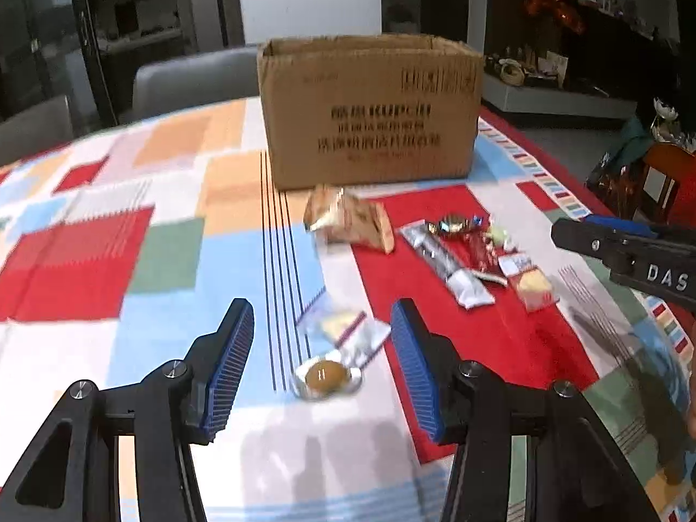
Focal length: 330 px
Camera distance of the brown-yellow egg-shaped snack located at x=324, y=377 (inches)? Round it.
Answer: 8 inches
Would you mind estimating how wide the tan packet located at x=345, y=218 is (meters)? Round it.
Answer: 0.04 meters
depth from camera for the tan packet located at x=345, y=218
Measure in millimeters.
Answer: 287 millimeters
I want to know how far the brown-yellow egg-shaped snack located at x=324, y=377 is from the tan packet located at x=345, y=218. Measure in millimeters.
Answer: 138 millimeters
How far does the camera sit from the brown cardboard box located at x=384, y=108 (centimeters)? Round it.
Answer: 32 centimeters
